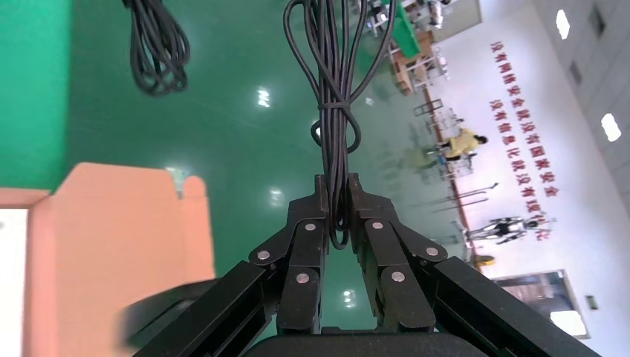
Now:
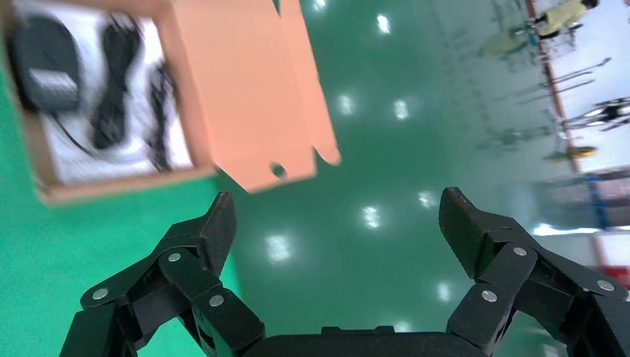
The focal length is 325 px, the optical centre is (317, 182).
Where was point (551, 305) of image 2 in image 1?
on the gripper
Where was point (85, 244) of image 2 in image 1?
out of view
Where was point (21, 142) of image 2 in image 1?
out of view
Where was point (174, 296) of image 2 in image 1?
on the gripper
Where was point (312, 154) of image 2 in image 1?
hidden
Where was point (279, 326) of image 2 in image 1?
out of view
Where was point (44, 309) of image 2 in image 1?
out of view
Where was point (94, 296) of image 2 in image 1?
on the gripper
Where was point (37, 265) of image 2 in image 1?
out of view
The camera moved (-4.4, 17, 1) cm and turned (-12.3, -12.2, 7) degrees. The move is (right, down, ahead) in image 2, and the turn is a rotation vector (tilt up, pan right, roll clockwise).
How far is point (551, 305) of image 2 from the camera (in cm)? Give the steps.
In image 1: it moves with the camera, so can't triangulate
Depth by eye ~ 9.4 cm
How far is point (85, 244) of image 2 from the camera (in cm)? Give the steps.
In image 1: out of view, so can't triangulate
Depth by eye ~ 36.0 cm
